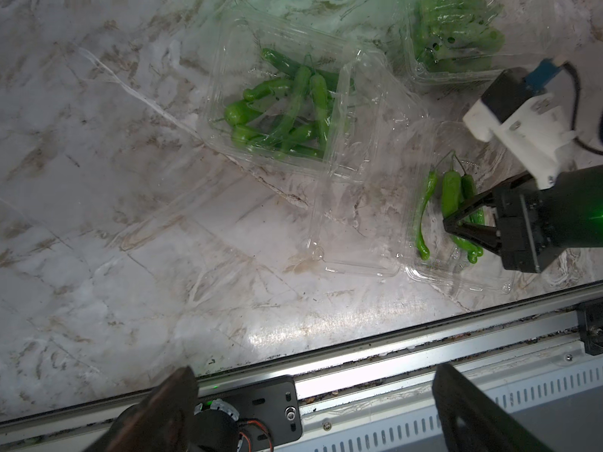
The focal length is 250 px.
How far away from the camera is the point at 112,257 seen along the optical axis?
0.972 feet

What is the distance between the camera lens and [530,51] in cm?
34.1

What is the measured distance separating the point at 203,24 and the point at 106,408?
42.3 cm

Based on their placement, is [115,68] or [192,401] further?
[115,68]

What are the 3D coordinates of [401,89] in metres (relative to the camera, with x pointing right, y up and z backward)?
(0.130, 0.165, -0.325)

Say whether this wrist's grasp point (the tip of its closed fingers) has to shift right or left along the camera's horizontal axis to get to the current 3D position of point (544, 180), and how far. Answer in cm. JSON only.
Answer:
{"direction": "right", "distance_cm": 18.1}

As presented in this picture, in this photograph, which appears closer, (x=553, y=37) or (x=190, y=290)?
(x=190, y=290)

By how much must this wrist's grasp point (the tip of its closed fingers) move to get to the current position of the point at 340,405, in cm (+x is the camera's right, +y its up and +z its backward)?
(4.3, -15.7, -21.5)

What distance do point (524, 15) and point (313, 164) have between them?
0.358m

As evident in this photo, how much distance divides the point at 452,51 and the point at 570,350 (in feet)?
1.359

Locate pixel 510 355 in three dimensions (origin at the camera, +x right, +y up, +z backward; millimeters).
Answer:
(290, -168, -329)

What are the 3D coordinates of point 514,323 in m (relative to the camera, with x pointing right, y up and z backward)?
(0.298, -0.128, -0.333)

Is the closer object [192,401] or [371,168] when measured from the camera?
[192,401]

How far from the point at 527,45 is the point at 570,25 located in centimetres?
7.5

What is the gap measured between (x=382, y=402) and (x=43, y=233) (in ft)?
1.423

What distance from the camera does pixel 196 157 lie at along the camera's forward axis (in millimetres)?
305

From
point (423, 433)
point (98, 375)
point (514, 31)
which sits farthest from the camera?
point (514, 31)

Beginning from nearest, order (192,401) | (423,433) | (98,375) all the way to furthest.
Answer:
1. (192,401)
2. (98,375)
3. (423,433)

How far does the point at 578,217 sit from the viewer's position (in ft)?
0.547

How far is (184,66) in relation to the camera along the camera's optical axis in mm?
306

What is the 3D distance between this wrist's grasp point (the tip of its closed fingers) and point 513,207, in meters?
0.196

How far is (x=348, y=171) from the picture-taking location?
1.043 feet

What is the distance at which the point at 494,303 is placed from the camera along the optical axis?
330 mm

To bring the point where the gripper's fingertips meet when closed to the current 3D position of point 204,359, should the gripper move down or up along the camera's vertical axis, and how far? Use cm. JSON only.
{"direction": "down", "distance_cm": 9.3}

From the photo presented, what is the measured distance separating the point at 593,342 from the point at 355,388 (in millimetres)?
346

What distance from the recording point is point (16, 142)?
292 millimetres

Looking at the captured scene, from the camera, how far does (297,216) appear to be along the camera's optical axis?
312 mm
